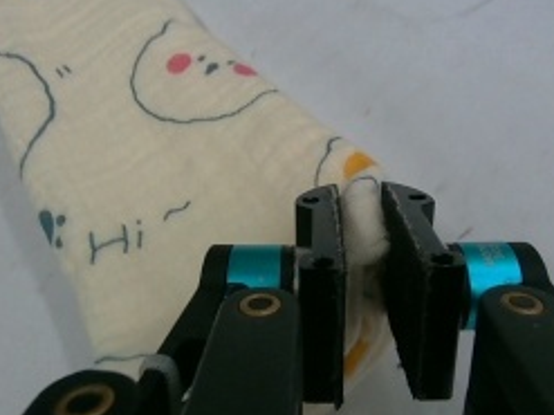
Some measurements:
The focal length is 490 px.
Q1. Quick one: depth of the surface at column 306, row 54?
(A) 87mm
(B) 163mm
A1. B

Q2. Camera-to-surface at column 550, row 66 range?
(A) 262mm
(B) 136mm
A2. B

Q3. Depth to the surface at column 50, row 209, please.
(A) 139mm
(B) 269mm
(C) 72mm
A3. A

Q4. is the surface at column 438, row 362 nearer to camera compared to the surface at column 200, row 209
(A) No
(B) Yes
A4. B

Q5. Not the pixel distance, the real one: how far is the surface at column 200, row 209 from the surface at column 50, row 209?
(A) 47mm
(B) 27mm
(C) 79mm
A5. A

